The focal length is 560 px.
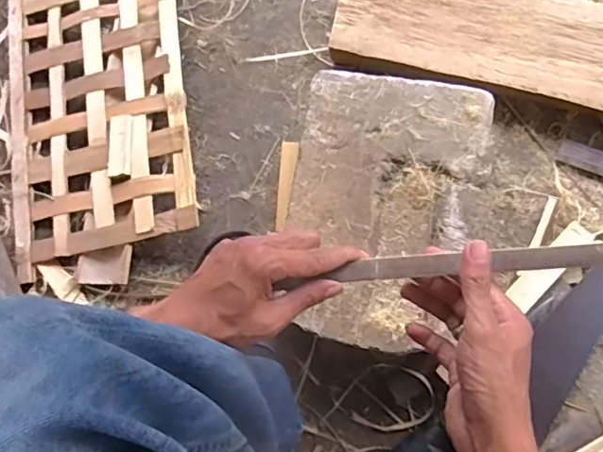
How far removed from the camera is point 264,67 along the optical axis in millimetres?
718

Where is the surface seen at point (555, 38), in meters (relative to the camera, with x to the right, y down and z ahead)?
(0.290, -0.215, 0.614)

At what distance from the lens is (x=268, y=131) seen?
0.698 meters

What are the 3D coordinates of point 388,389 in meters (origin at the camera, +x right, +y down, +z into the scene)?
(0.096, 0.178, 0.607)

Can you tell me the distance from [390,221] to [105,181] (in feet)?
1.108

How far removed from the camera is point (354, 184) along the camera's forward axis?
57.2cm

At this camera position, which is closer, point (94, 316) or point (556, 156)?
point (94, 316)

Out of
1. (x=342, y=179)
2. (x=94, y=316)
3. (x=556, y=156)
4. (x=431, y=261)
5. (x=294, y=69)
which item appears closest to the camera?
(x=94, y=316)

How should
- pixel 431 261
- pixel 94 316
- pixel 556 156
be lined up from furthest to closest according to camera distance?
1. pixel 556 156
2. pixel 431 261
3. pixel 94 316

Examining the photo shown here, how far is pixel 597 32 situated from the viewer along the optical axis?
0.610 m

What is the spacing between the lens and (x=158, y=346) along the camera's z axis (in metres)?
0.299

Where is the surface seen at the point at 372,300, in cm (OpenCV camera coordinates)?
(7.1, 7.3, 54.9)

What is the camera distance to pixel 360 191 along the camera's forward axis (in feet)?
1.870

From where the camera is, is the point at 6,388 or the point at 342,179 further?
the point at 342,179

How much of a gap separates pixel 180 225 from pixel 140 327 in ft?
1.202

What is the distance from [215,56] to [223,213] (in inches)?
8.16

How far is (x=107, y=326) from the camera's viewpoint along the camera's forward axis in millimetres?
264

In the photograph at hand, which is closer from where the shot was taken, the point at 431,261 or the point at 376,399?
the point at 431,261

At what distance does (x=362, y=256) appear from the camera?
43.7 centimetres

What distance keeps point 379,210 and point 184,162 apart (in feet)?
0.776

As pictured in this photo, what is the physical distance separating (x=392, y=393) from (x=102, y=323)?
41.8 cm

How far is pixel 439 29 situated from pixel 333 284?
0.368m

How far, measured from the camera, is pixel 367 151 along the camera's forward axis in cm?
57.9
